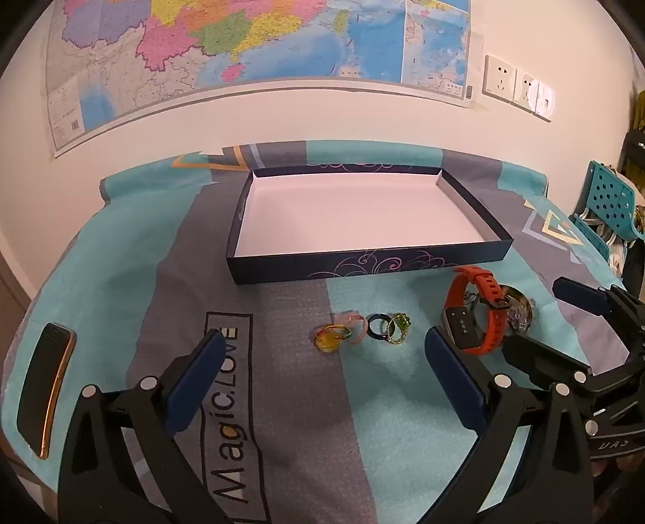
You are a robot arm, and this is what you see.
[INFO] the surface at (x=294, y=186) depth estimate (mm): 338
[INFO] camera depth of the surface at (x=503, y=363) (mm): 150
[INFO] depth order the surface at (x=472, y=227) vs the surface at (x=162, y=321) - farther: surface at (x=472, y=227)
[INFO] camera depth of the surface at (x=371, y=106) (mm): 355
